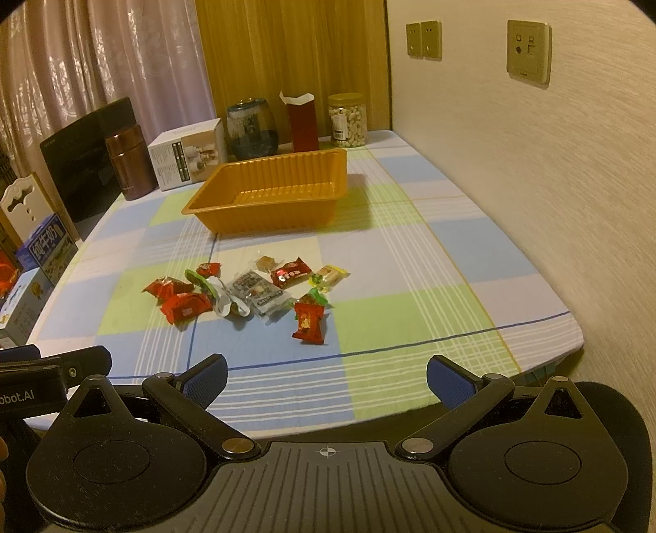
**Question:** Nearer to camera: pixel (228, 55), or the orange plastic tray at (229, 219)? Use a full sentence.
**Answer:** Measured from the camera, the closer of pixel (228, 55) and the orange plastic tray at (229, 219) is the orange plastic tray at (229, 219).

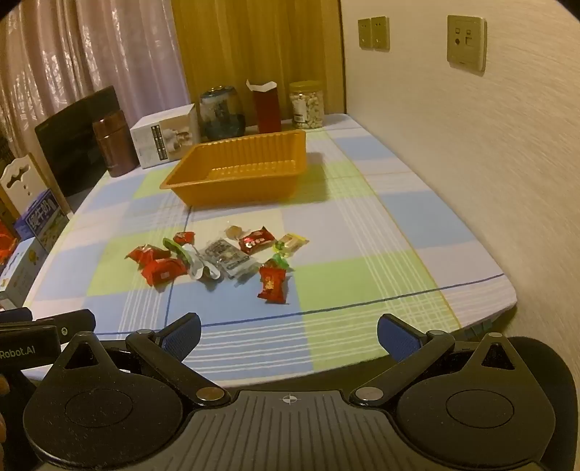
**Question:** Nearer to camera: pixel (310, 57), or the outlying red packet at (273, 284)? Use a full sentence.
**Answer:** Measured from the camera, the closer of pixel (310, 57) and the outlying red packet at (273, 284) is the outlying red packet at (273, 284).

